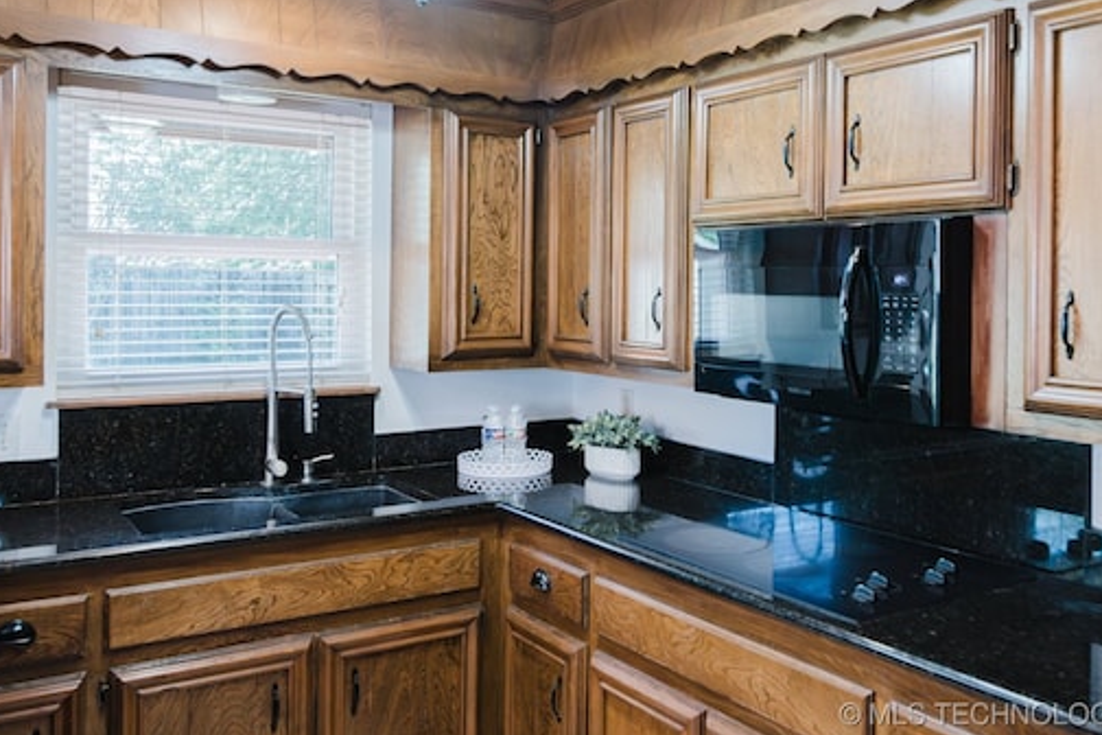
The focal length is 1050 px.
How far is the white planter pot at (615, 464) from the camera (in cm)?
318.8
